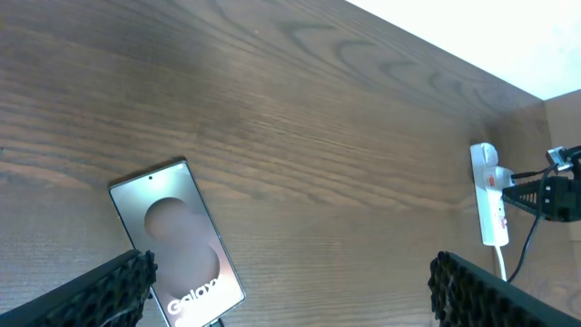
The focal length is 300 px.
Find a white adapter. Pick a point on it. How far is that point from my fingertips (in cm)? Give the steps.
Where the fingertips would meet: at (290, 268), depth ≈ 9.5 cm
White adapter: at (493, 180), depth ≈ 56.4 cm
Forward = object depth − fingertip depth = 56.4 − 9.5 = 46.9 cm
Right of the fingertips ≈ 38.7 cm
Down from the fingertips ≈ -0.2 cm
Straight-line distance = √(forward² + right² + down²) = √(46.9² + 38.7² + (-0.2)²) = 60.8 cm
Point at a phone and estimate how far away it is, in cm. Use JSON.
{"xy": [158, 201], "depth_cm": 29.0}
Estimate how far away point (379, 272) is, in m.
0.43
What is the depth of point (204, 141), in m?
0.34
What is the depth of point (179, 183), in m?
0.30
